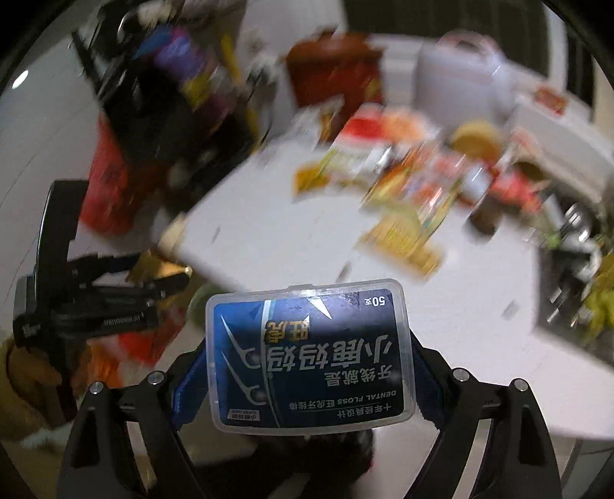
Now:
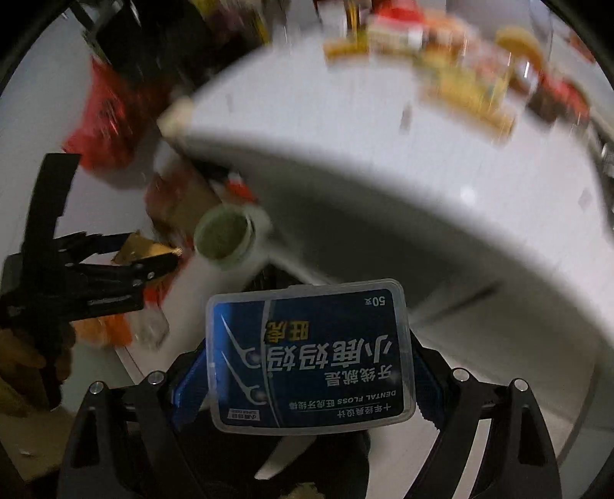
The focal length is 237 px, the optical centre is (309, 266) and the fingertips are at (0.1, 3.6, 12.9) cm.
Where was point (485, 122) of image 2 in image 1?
[412, 265]
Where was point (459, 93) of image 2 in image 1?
[395, 235]
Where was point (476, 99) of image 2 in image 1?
[409, 238]
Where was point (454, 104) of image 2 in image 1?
[386, 250]
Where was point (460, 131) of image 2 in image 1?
[390, 275]
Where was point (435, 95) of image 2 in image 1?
[372, 241]
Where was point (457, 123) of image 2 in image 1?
[389, 267]
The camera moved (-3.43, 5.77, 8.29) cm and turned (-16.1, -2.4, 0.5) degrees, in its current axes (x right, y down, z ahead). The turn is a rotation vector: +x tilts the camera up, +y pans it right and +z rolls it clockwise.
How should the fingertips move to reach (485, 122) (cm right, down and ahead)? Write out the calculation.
Same point in image 1: (412, 265)
Lens distortion: too large to triangulate
Depth ~ 12.8 cm
Right of the camera ~ 14.8 cm
Down from the camera ~ -12.1 cm
From the fingertips = (right, down, depth) - fingertips = (14.8, -12.1, 12.8) - (0.1, 3.6, 12.9) = (14.7, -15.7, -0.1) cm
Would the fingertips close on that exact spot? no
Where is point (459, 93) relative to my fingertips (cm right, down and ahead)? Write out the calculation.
Same point in image 1: (395, 235)
Lens distortion: too large to triangulate
Depth ~ 13.8 cm
Right of the camera ~ 13.8 cm
Down from the camera ~ -15.8 cm
From the fingertips = (right, down, depth) - fingertips = (13.8, -15.8, 13.8) - (0.1, 3.6, 12.9) = (13.7, -19.4, 0.9) cm
Would the fingertips close on that exact spot? no
